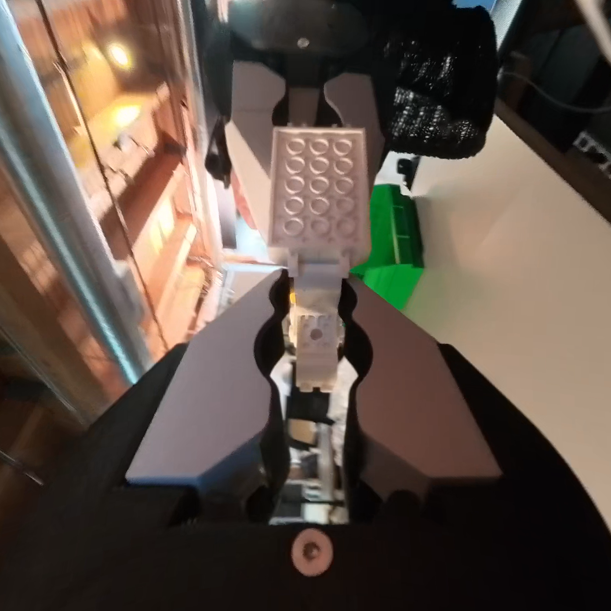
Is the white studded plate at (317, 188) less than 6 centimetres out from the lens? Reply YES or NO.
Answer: NO
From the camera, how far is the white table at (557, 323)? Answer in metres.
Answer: 0.294 metres
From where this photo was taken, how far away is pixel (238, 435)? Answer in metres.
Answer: 0.071 metres
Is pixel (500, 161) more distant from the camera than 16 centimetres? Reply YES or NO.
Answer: YES
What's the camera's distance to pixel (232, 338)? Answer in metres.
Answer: 0.098 metres
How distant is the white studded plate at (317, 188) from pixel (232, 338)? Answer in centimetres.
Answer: 5.7 centimetres
